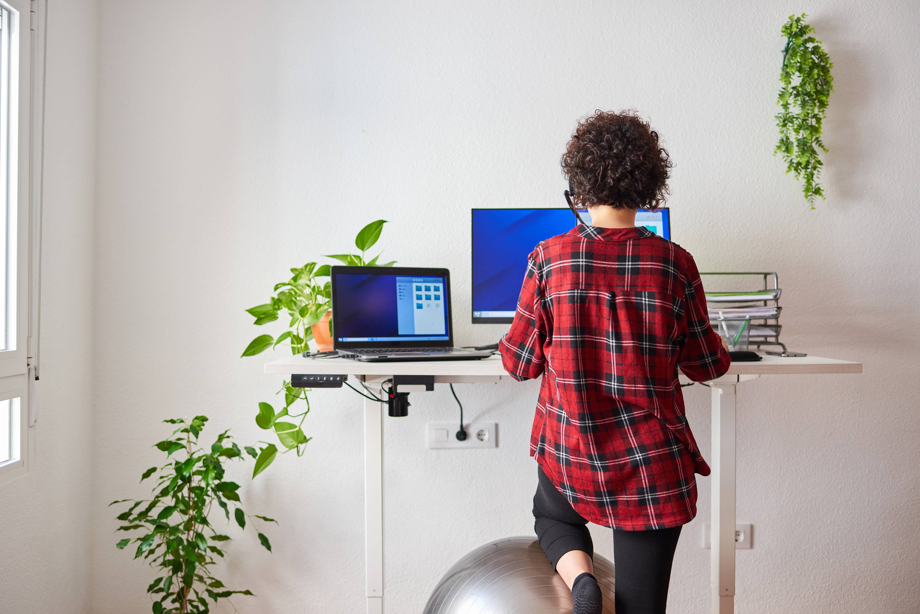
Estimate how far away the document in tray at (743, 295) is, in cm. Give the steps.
Endpoints: (706, 298), (780, 294)
Actual span ≈ 21.4 cm
Span in the image = sqrt((780 - 706)^2 + (298 - 294)^2) = 74 px
Focal length ≈ 560 px
Distance = focal length * actual span / span in the image = 560 * 21.4 / 74 = 161.9 cm
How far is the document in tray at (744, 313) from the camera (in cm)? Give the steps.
Endpoints: (708, 314), (780, 312)
Actual span ≈ 20.1 cm
Span in the image = sqrt((780 - 708)^2 + (314 - 312)^2) = 72 px
Distance = focal length * actual span / span in the image = 560 * 20.1 / 72 = 156.3 cm
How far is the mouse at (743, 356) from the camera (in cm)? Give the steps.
Endpoints: (729, 356), (761, 356)
Actual span ≈ 7.9 cm
Span in the image = 761 - 729 = 32 px
Distance = focal length * actual span / span in the image = 560 * 7.9 / 32 = 138.2 cm
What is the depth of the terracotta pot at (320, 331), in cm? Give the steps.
Endpoints: (327, 311), (329, 351)
Actual span ≈ 12.0 cm
Span in the image = sqrt((329 - 327)^2 + (351 - 311)^2) = 40 px
Distance = focal length * actual span / span in the image = 560 * 12.0 / 40 = 168.0 cm
